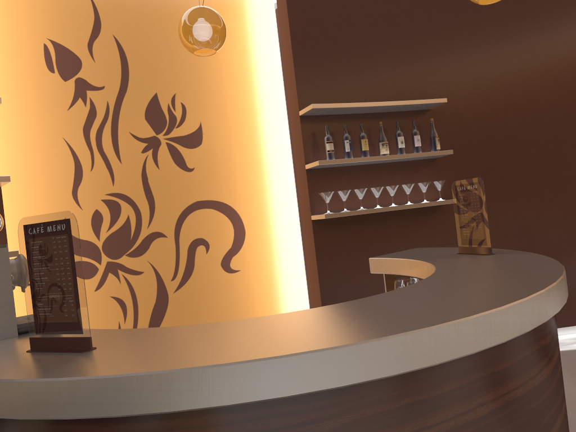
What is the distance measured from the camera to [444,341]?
1.29 meters

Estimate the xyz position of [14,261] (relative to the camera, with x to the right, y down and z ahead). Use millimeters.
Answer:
(-1054, 177, 1924)

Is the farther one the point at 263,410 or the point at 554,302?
the point at 554,302

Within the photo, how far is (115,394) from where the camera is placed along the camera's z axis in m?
1.16

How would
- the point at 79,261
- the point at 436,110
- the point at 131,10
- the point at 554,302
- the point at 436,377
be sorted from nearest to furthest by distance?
the point at 436,377
the point at 79,261
the point at 554,302
the point at 131,10
the point at 436,110

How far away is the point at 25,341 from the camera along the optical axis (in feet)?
5.61

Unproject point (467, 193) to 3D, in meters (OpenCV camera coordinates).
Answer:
(0.99, -0.13, 2.75)

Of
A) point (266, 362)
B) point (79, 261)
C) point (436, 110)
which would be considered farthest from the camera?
point (436, 110)

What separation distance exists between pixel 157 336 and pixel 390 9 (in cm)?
388

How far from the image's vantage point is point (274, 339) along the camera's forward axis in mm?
1330

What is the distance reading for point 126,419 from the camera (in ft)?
3.99

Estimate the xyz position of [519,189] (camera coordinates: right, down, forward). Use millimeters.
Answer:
(2151, -243, 4636)

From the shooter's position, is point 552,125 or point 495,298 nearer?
point 495,298

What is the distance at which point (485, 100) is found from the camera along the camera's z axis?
4.61 m

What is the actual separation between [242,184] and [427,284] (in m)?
2.96

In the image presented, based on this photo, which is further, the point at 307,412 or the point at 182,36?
the point at 182,36

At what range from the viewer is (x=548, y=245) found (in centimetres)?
466

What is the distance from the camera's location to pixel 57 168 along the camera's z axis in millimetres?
3871

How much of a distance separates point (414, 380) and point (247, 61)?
4011 millimetres

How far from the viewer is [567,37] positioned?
4.68 meters

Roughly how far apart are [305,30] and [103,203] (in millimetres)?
2197

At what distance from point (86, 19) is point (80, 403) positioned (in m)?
3.70

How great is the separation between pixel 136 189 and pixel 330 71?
6.28ft
